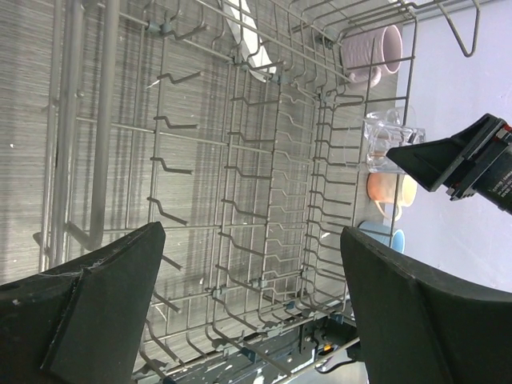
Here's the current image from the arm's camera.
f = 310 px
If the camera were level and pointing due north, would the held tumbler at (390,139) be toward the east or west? East.
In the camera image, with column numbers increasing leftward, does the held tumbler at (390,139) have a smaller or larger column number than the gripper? Smaller.
